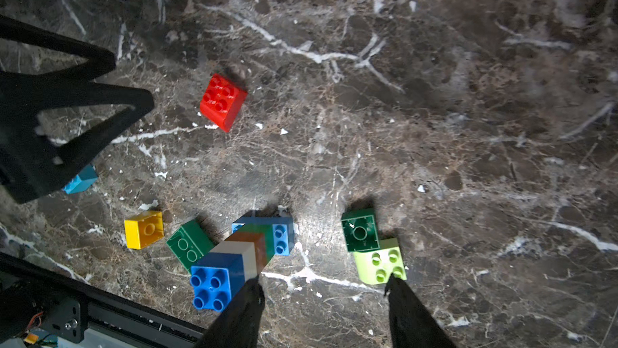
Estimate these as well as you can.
From the fingertips, how far forward (along the gripper axis) is the dark green brick at (357,221)? A rough figure will do.
=> 4 inches.
How far is the blue square brick at (217,279) from the end of the gripper fingers? A rough figure will do.
=> 4 inches.
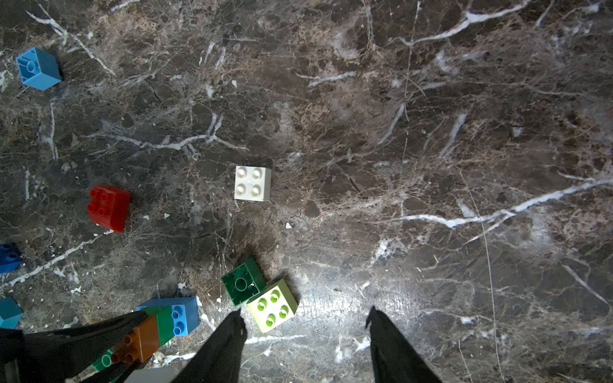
From the fingertips, how far forward (along the gripper axis) is the blue brick at (186,319)? A rough figure will do.
=> 3 inches.
How far is the green square brick at (243,281) from the end of the gripper fingers? A rough figure will do.
=> 6 inches.
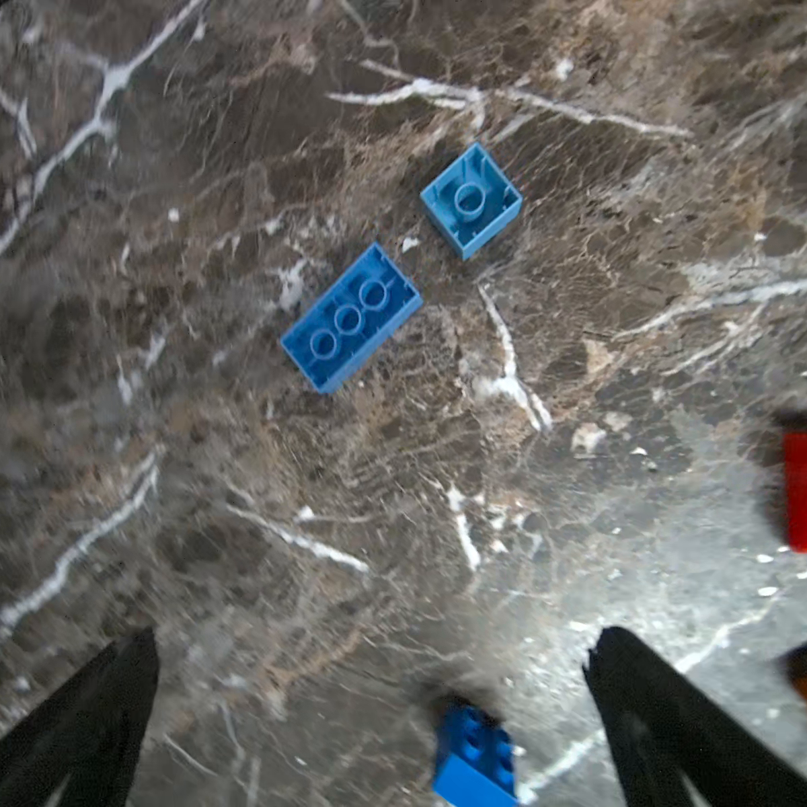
From the fingertips, how far forward (along the gripper axis) is the oblong light blue lego brick at (370,300)? A rough figure will do.
=> 6 inches.
